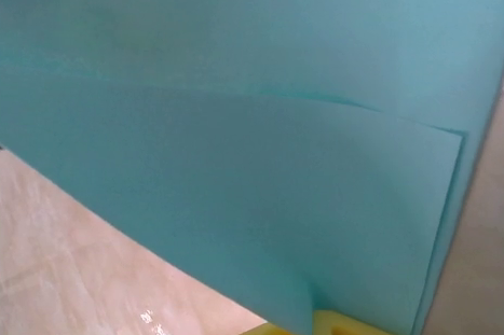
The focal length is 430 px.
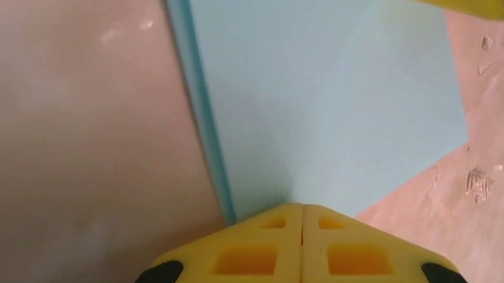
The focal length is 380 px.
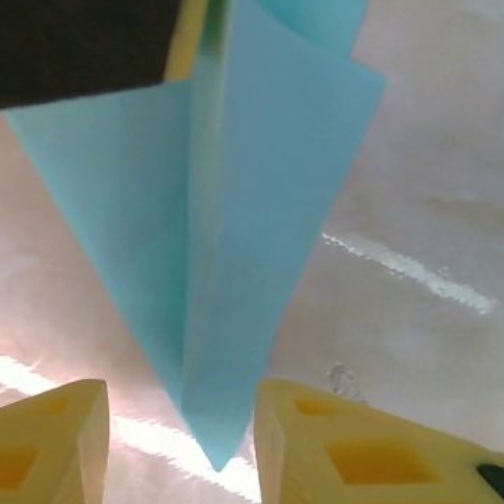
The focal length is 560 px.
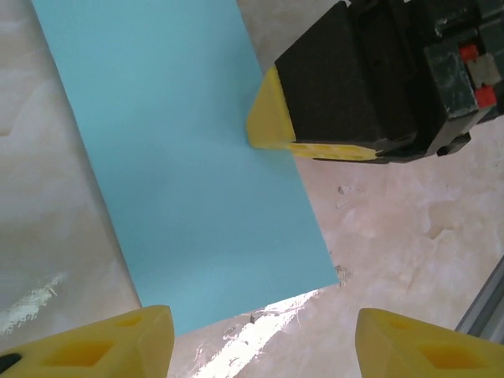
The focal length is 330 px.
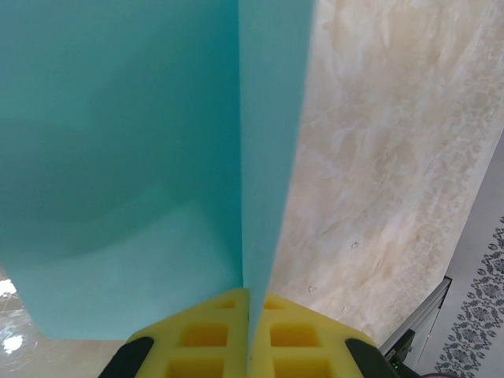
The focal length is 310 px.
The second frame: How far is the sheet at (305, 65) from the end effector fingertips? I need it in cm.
4.0 cm
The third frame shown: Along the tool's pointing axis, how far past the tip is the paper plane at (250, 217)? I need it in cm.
3.7 cm
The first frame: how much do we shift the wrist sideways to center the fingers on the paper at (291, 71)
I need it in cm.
Left by 0.5 cm
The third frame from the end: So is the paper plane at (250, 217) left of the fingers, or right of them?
Right
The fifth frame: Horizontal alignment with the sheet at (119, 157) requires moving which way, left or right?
Left
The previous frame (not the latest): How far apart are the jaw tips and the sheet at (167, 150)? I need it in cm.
11.5 cm
